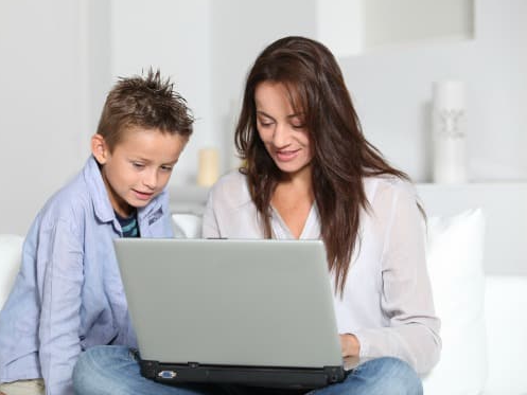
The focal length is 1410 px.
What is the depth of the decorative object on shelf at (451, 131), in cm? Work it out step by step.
Edges: (448, 80), (449, 183)
Actual size ≈ 29.1 cm
Apparent size = √((449 − 448)² + (183 − 80)²) = 103 px
Depth = focal length × actual size / apparent size = 1410 × 29.1 / 103 = 398.4 cm
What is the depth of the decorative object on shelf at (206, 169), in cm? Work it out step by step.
Edges: (210, 147), (207, 187)
Actual size ≈ 13.4 cm
Apparent size = √((210 − 207)² + (187 − 147)²) = 40 px
Depth = focal length × actual size / apparent size = 1410 × 13.4 / 40 = 472.4 cm
